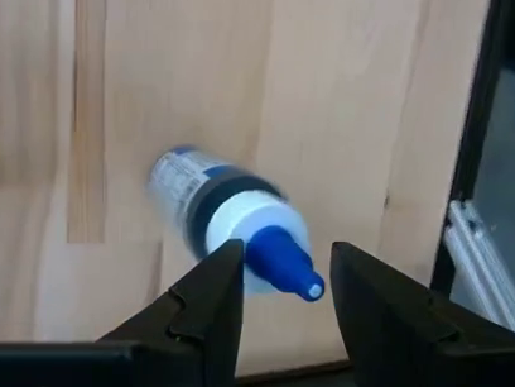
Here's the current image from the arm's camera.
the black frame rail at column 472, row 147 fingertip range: 21.5 centimeters
